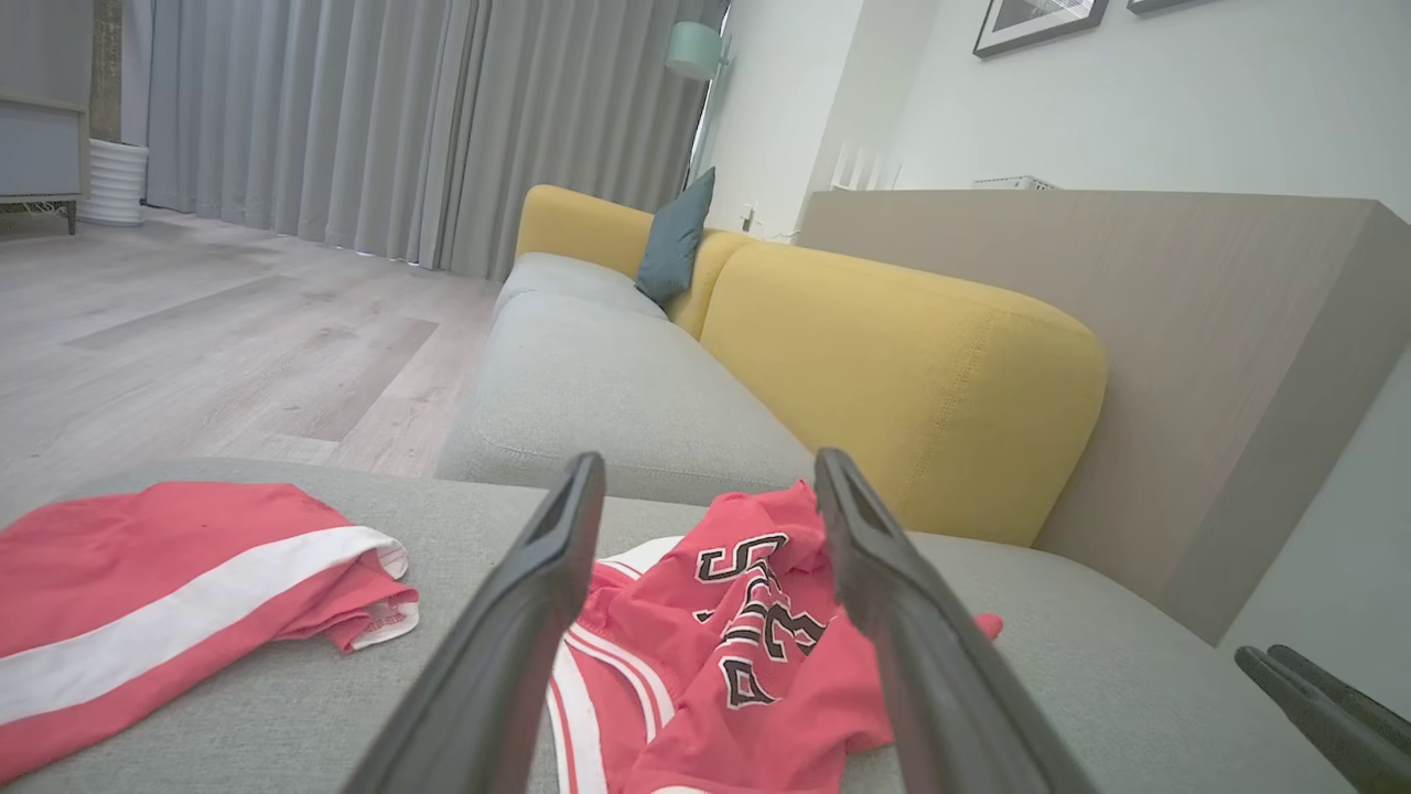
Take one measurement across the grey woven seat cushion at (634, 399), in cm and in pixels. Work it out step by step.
Actual span ≈ 52.0 cm
Endpoints: (473, 383), (770, 414)
Span in the image = √((770 - 473)² + (414 - 383)²) = 299 px
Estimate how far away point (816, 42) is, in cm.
203.4
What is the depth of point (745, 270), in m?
1.504
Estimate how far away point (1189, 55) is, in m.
0.999
